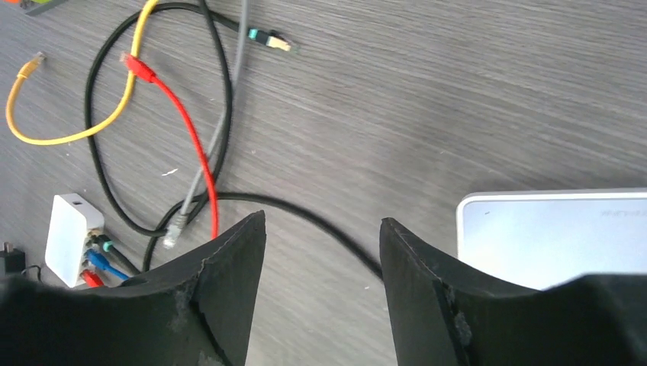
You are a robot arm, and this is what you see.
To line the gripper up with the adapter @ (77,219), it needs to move 29.6 cm left.
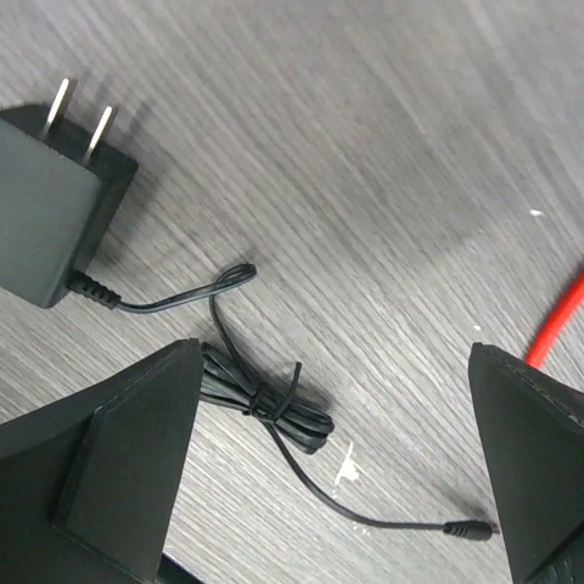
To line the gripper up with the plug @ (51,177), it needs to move 7.7 cm left.
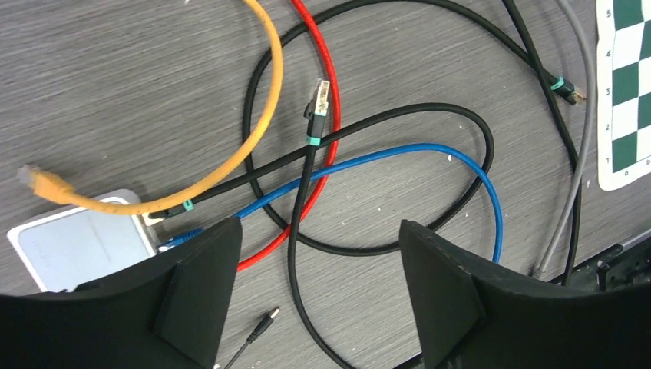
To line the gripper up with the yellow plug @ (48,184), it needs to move 16.1 cm left.
